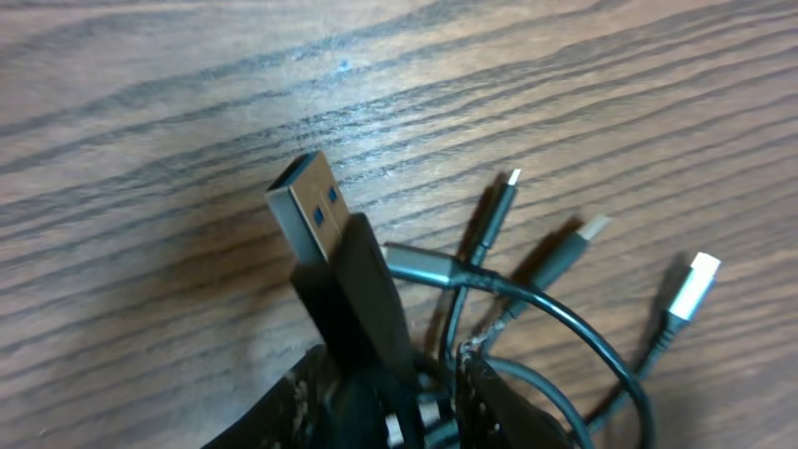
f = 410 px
Relative to the jaws, the side-to-side position of the small connector located at (700,280) is 127 millimetres to the right.
In the pointing direction, the distance still to close between the jaws and the small connector located at (700,280) is 72 millimetres.
